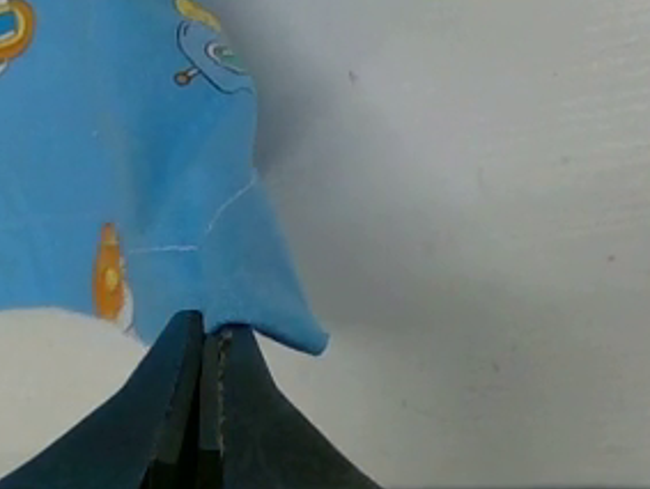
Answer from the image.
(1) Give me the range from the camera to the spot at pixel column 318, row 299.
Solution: 28.6 cm.
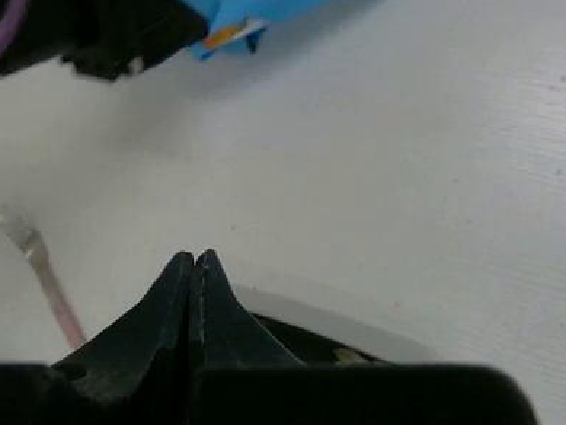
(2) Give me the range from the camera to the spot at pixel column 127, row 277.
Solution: 46.8 cm.
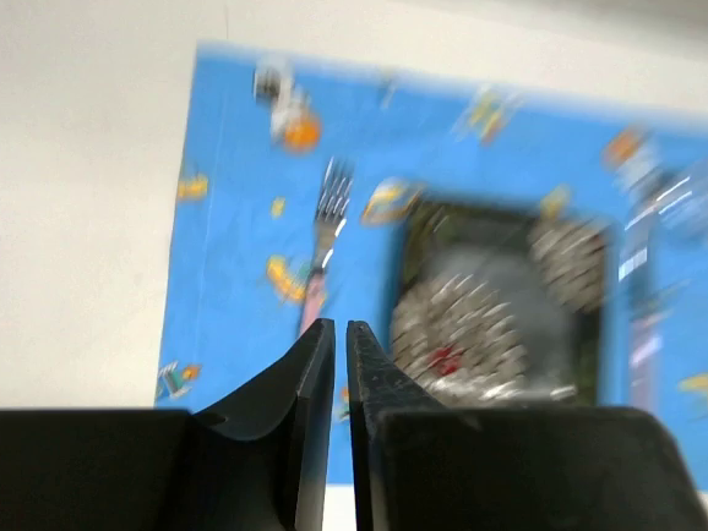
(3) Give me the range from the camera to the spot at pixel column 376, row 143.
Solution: 43.7 cm.
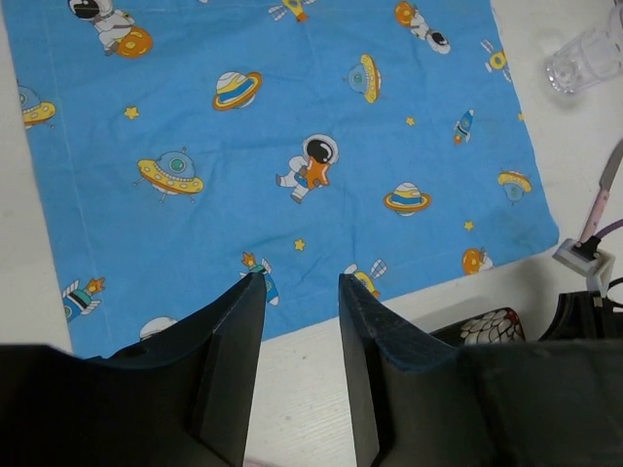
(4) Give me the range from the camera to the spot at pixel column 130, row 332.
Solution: 32.1 cm.
